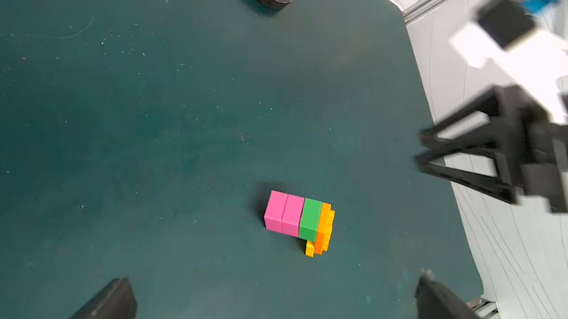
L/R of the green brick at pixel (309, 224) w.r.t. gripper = right
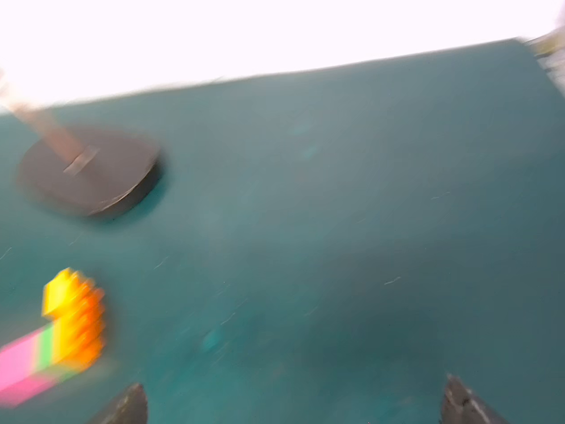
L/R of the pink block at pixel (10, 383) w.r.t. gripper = left
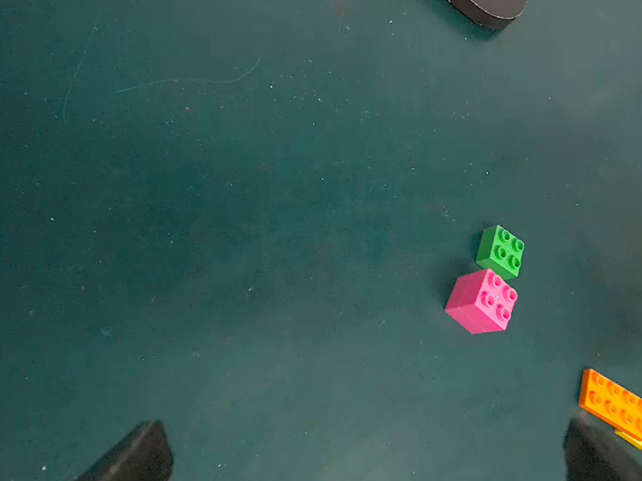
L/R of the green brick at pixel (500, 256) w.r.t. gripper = right
